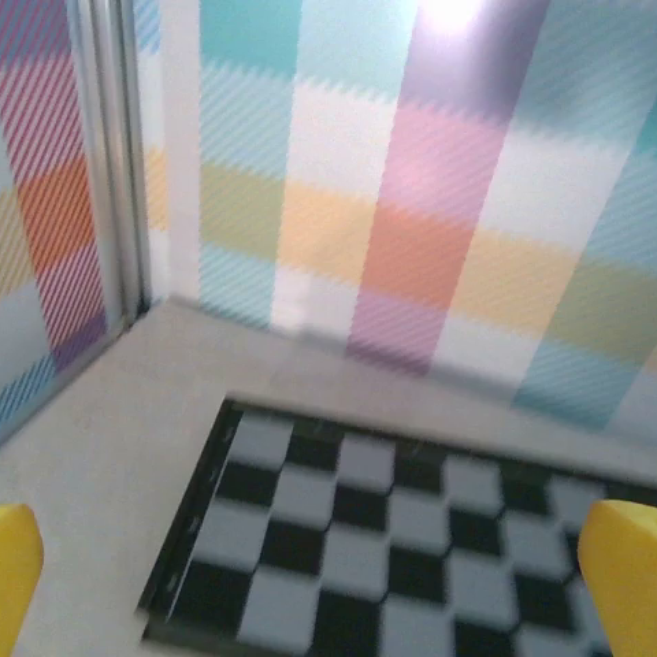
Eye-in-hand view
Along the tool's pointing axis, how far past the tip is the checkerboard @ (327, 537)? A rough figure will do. The forward offset of the checkerboard @ (327, 537) from the gripper's fingertips along the gripper's pointing direction is 7 inches.
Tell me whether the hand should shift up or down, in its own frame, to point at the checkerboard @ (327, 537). To aim directly at the checkerboard @ (327, 537), the end effector must shift, in its own frame, down.
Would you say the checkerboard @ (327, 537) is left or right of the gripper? Compared with the jaws, the checkerboard @ (327, 537) is off to the right.
